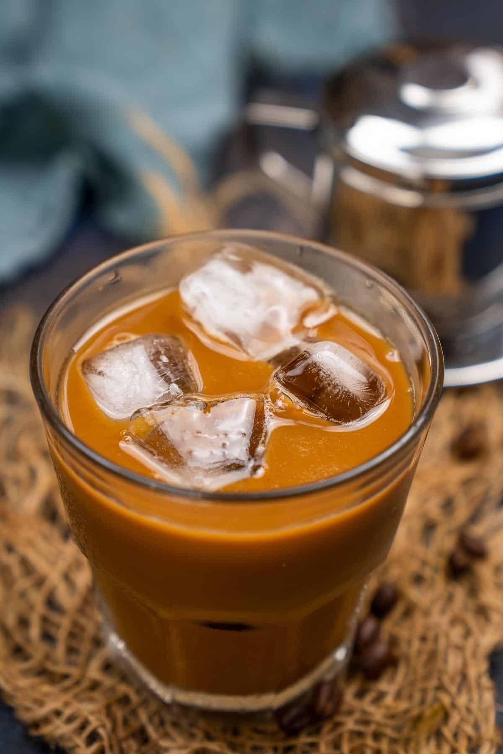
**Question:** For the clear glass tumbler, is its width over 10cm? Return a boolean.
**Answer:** False

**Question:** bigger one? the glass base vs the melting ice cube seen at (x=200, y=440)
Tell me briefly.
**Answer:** The glass base, in real size.

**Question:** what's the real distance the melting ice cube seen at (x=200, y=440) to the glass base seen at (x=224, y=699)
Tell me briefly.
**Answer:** Roughly 7.5cm.

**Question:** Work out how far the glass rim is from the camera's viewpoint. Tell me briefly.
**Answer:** Maybe 24.5cm.

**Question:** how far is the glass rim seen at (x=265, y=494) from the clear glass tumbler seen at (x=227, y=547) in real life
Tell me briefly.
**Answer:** Just about 2.0cm.

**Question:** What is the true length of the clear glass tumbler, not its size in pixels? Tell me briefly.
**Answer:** That's around 10.2cm.

